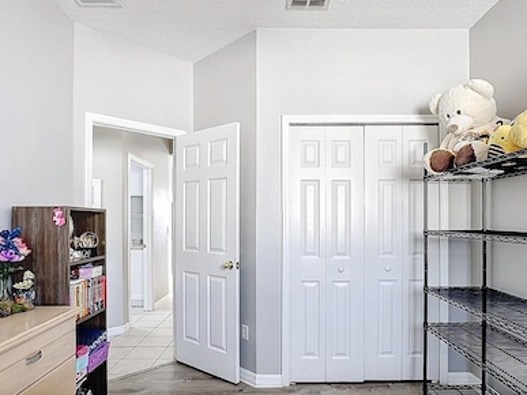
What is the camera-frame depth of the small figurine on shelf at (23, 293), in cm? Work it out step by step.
Opposite edges: (23, 271), (23, 311)
Real size across the line of sight ≈ 21.1 cm
Size in pixels = 311 − 271 = 40 px
Focal length ≈ 420 px
Depth = focal length × real size ÷ size in pixels = 420 × 21.1 ÷ 40 = 221.6 cm
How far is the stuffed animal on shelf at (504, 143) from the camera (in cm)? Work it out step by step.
Opposite edges: (501, 124), (501, 157)
Real size across the line of sight ≈ 14.6 cm
Size in pixels = 157 − 124 = 33 px
Depth = focal length × real size ÷ size in pixels = 420 × 14.6 ÷ 33 = 185.8 cm
